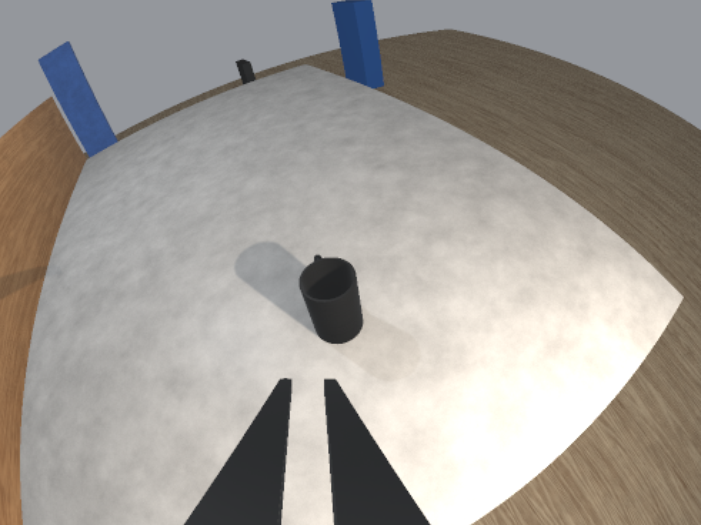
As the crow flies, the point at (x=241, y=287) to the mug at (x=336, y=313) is 20.9 cm.
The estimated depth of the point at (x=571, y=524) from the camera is 64.8 cm.
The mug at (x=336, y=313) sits 38.2 cm from the camera.
